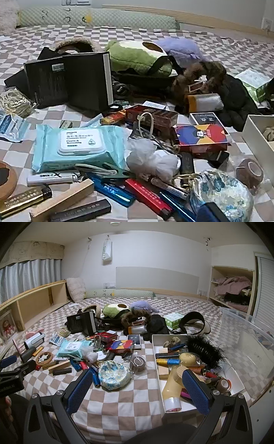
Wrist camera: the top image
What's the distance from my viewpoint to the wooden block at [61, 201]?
259 mm
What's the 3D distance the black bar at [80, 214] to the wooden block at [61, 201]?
28 mm
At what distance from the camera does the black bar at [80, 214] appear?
254 mm
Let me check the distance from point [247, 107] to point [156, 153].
339 mm
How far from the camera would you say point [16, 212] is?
243 mm
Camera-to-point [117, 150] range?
357 mm
